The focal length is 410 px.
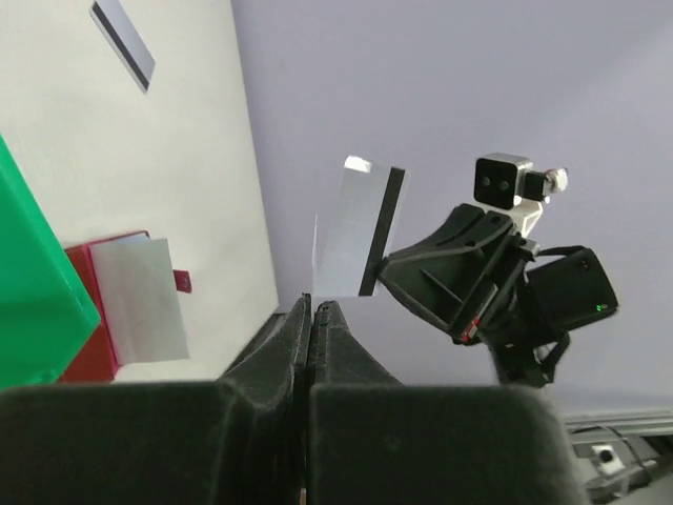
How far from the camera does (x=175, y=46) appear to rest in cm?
49.6

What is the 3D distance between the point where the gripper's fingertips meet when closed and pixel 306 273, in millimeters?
693

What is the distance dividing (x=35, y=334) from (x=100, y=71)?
0.257 metres

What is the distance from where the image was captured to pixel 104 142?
1.137 ft

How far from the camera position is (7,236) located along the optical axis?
0.175m

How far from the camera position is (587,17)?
0.685 metres

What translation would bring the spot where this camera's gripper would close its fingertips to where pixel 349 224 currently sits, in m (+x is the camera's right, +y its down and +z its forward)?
(0.013, -0.038, 0.095)

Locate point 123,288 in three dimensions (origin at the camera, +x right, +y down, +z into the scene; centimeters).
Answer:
(-16.5, 2.4, 31.2)

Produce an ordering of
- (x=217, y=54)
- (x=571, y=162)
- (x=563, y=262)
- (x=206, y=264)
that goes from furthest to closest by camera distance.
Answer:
(x=571, y=162), (x=217, y=54), (x=206, y=264), (x=563, y=262)

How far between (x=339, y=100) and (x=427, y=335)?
48.8 cm

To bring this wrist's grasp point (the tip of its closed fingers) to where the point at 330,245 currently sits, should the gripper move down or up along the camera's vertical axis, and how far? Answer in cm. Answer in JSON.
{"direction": "up", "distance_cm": 2.6}

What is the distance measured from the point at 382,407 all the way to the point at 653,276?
3.024 ft

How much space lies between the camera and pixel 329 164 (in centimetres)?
79.4

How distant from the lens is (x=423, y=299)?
0.981 feet

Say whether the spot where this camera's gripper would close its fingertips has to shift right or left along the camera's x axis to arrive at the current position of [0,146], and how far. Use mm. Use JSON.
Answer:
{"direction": "left", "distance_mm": 129}

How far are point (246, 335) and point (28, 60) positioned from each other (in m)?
0.442

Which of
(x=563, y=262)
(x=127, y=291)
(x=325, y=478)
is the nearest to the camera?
(x=325, y=478)

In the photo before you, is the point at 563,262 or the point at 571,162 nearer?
the point at 563,262

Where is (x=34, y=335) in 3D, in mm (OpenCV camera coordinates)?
(-148, 38, 198)

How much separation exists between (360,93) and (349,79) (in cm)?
3.2

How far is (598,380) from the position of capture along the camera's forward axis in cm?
80.4

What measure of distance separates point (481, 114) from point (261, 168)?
0.423 m

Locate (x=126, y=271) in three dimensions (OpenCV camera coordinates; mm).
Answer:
(-161, 11, 309)

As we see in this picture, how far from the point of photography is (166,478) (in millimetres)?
29

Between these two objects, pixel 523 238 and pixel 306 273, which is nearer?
pixel 523 238

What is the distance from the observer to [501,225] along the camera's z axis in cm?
31.1
